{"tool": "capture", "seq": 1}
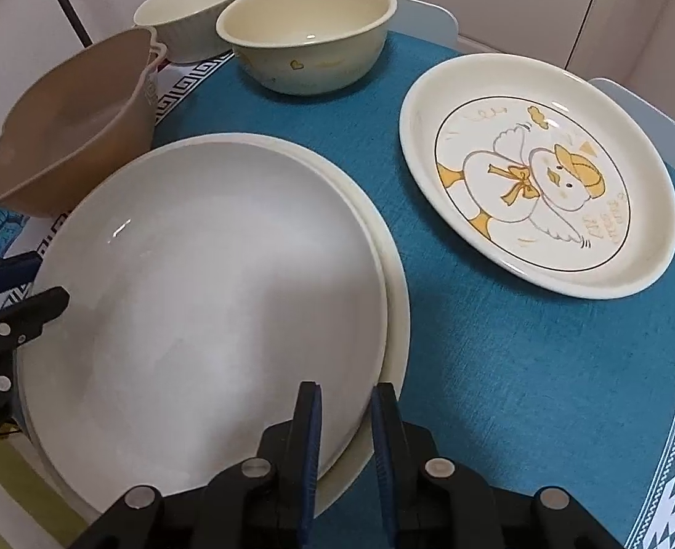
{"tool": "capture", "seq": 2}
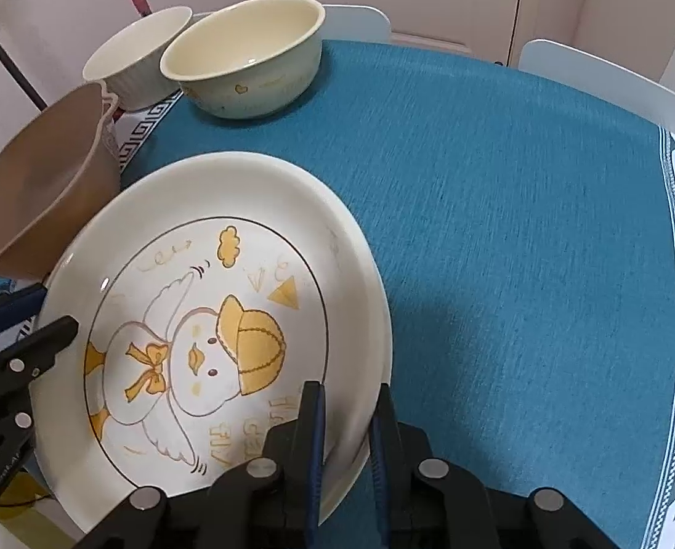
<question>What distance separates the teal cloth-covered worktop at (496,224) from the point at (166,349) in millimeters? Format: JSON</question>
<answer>{"estimate_mm": 171}</answer>
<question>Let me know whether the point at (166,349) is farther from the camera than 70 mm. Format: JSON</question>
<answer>{"estimate": true}</answer>
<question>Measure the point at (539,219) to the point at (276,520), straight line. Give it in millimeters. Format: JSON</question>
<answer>{"estimate_mm": 182}</answer>
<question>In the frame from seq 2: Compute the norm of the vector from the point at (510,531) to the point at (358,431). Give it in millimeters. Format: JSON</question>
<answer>{"estimate_mm": 50}</answer>
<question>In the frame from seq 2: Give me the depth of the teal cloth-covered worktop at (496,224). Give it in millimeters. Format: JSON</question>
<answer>{"estimate_mm": 179}</answer>
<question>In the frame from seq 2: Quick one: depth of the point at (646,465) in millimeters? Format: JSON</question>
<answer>{"estimate_mm": 117}</answer>
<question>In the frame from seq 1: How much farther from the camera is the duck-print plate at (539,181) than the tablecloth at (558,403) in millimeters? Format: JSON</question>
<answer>{"estimate_mm": 43}</answer>
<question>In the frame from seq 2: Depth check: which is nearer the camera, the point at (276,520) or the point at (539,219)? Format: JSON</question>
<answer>{"estimate": "point at (276,520)"}</answer>
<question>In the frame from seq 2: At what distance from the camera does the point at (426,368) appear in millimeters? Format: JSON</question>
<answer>{"estimate_mm": 155}</answer>
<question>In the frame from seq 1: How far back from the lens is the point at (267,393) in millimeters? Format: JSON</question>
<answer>{"estimate_mm": 150}</answer>
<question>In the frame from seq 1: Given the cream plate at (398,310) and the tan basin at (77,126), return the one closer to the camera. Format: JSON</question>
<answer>{"estimate": "cream plate"}</answer>
